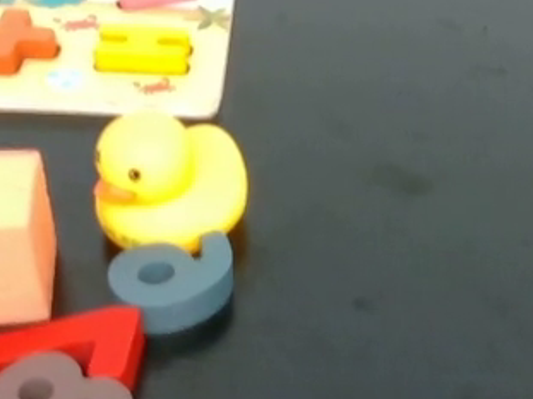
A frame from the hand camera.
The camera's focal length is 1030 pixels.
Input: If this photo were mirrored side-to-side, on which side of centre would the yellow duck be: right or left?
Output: Right
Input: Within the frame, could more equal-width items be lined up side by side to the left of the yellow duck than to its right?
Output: No
